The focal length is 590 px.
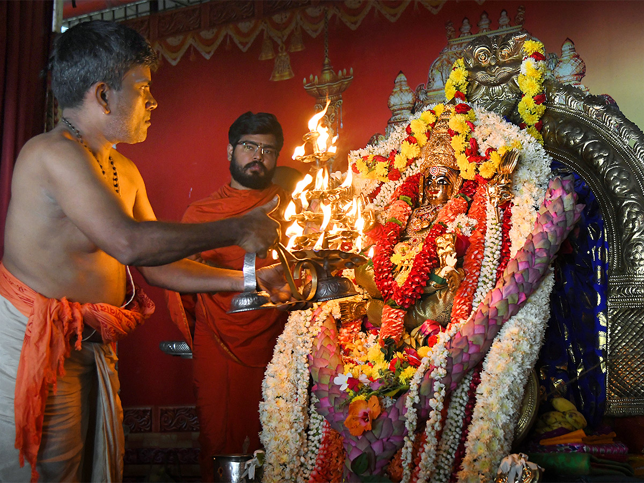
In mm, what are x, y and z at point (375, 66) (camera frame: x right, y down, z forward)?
(408, -1324, 4438)

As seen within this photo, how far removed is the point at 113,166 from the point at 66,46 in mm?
487

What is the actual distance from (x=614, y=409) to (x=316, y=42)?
3330mm

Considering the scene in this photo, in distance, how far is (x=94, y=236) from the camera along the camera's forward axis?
79.0 inches

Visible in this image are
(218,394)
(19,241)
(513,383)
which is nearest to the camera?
(19,241)

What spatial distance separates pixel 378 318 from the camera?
11.5ft

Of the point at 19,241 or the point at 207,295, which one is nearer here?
the point at 19,241

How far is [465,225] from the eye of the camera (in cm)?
340

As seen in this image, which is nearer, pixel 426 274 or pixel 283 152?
pixel 426 274

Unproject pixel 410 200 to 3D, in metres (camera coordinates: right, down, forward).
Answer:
(0.55, -0.26, 3.69)

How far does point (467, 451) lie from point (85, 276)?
75.4 inches

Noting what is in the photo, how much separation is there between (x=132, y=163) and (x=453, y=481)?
2151 mm

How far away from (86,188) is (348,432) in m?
1.75

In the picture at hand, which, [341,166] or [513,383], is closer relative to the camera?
[513,383]

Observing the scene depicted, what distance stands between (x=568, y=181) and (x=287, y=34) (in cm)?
265

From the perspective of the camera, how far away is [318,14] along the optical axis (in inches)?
184

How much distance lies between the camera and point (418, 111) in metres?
3.95

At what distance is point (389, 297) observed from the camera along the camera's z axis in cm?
337

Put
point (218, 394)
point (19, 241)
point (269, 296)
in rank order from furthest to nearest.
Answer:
point (218, 394) > point (19, 241) > point (269, 296)

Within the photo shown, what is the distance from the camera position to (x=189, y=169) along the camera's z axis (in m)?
5.07

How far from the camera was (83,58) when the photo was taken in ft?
7.43

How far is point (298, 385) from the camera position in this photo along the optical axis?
3.34 m

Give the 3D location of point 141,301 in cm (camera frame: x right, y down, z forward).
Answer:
(-78, 26, 254)
